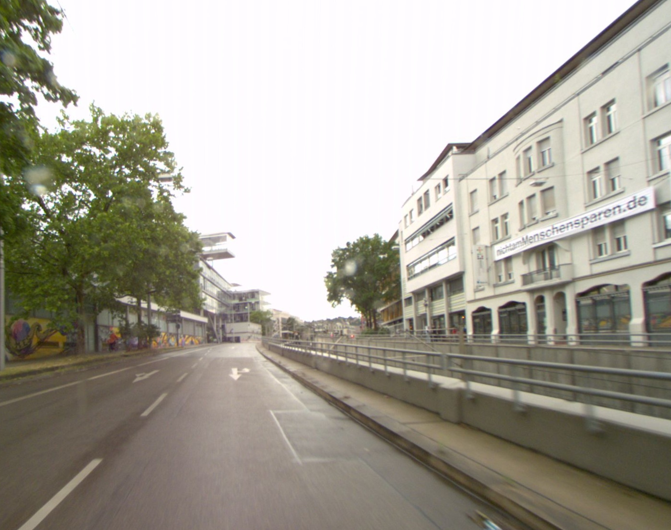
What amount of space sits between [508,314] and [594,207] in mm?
10378

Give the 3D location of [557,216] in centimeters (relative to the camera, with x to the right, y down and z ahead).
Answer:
(1376, -277, 3416)

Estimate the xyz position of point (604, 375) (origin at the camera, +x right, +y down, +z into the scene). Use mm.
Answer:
(7715, 3463, 15156)

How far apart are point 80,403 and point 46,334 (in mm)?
23190

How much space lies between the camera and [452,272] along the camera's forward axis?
4722 cm

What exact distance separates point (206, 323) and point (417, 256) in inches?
1496

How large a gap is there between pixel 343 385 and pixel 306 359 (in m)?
6.11

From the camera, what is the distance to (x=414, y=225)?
5808cm

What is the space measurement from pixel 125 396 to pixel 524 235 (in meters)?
32.9

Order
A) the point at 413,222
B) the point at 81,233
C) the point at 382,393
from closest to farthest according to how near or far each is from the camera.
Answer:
the point at 382,393, the point at 81,233, the point at 413,222

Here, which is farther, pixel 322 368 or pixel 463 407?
pixel 322 368

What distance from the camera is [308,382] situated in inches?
505

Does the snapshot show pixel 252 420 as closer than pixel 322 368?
Yes

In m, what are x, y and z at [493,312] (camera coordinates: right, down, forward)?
(12.57, 4.28, 40.99)

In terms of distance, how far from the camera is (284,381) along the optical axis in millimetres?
14211

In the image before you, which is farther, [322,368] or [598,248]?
[598,248]

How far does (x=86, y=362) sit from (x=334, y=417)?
16551mm

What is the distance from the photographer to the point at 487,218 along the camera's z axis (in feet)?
139

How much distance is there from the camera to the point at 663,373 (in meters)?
13.5

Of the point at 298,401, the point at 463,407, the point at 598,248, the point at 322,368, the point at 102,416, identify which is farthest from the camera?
the point at 598,248

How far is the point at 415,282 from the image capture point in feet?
189

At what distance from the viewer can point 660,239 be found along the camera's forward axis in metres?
28.1

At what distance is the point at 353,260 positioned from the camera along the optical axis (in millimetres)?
76009
